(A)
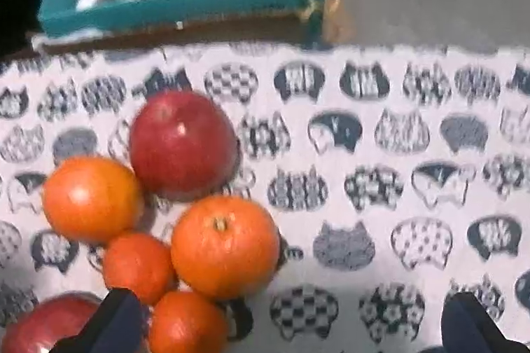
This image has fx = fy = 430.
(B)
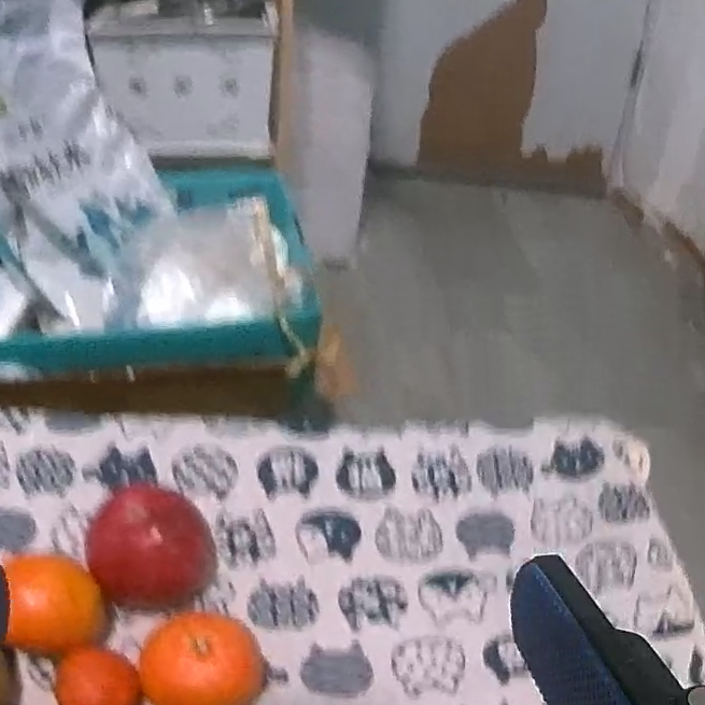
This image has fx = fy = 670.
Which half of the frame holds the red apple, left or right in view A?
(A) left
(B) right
A

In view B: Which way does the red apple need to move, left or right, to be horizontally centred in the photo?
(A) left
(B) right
B

